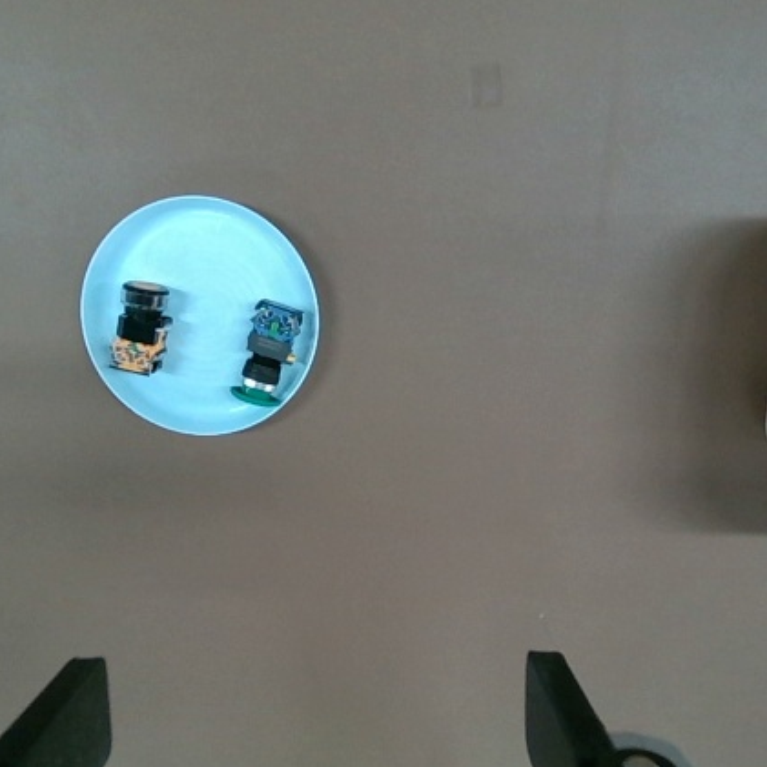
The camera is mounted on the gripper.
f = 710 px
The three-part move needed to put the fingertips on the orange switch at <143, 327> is sixteen centimetres to the left, nine centimetres up and thirty-eight centimetres forward.
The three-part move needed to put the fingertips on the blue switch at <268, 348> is six centimetres to the left, seven centimetres up and thirty-eight centimetres forward.
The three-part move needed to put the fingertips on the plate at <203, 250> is twelve centimetres to the left, fourteen centimetres up and forty centimetres forward.
